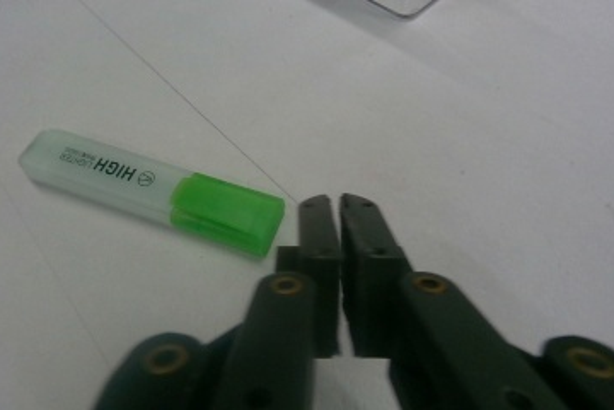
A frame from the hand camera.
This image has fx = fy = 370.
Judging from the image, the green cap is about 44 millimeters long.
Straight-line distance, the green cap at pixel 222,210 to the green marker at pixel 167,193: 25 millimeters.
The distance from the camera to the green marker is 148 millimeters.
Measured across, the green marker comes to 24 millimeters.
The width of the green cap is 23 millimeters.
